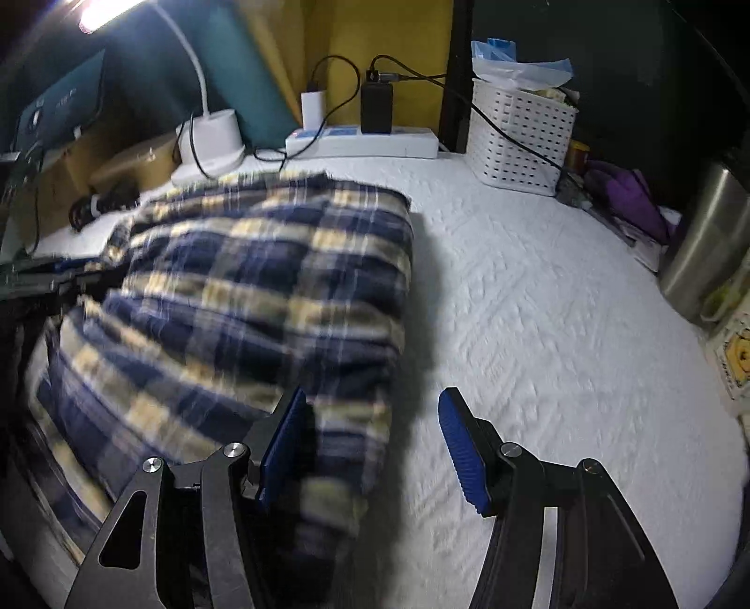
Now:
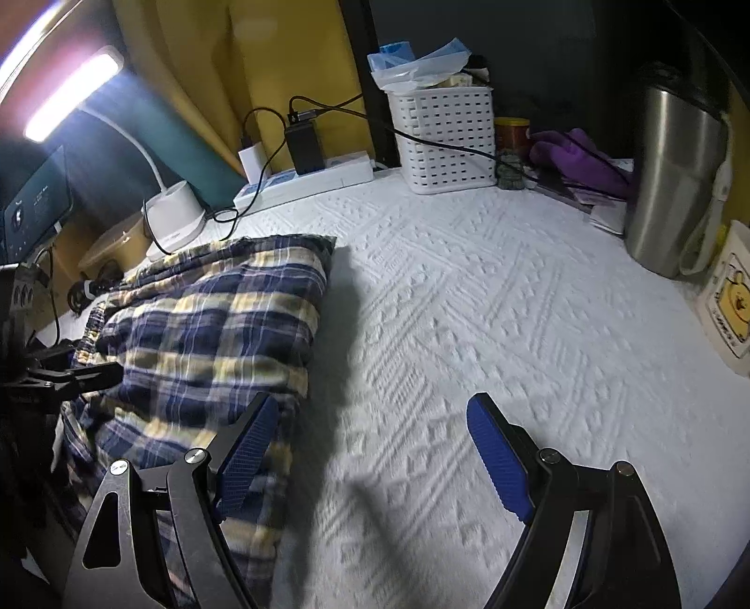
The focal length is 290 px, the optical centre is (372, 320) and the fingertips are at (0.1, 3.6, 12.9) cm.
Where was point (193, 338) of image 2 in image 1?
[259, 270]
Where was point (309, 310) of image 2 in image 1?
[406, 264]
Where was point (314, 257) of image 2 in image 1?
[404, 210]
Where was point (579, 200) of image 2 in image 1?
[625, 232]
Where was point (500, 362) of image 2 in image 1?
[574, 357]
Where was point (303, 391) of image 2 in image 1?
[401, 349]
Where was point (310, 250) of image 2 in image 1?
[400, 202]
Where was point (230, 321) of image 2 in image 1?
[311, 258]
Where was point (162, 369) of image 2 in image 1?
[210, 302]
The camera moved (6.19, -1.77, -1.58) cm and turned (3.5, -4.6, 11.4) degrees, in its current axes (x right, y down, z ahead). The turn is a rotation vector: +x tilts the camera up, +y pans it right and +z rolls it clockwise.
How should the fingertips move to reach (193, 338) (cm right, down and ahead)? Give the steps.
In image 1: (259, 270)
Lens distortion: too large to triangulate
Depth ≈ 14.9 cm
Right of the camera ≈ -10.7 cm
Down from the camera ≈ 1.1 cm
From the fingertips = (right, down, depth) - fingertips = (-10.7, 1.1, 14.9) - (0.1, 3.6, 12.9) = (-10.8, -2.5, 2.0) cm
Between the fingers? no
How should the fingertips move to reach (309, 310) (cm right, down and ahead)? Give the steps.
In image 1: (406, 264)
Lens distortion: small
Corrected for the turn = (406, 264) rotated by (-3.5, 4.6, -11.4) degrees = (419, 274)
Disparity in x = 419 - 309 = 110 px
Pixels from centre = 419 - 372 = 47 px
Depth = (focal length × move right - pixels from centre × move ahead) / disparity = (290 × 6.19 - 47 × (-1.58)) / 110 = (1795.1 - (-74.26)) / 110 = 1869.36 / 110 = 17.0 cm
Right of the camera = (x - centre x) × depth / focal length = (309 - 372) × 17.0 / 290 = -3.7 cm
Down from the camera = (y - centre y) × depth / focal length = (310 - 320) × 17.0 / 290 = -0.6 cm
From the fingertips = (right, down, depth) - fingertips = (-3.7, -0.6, 17.0) - (0.1, 3.6, 12.9) = (-3.8, -4.2, 4.1) cm
Between the fingers? no
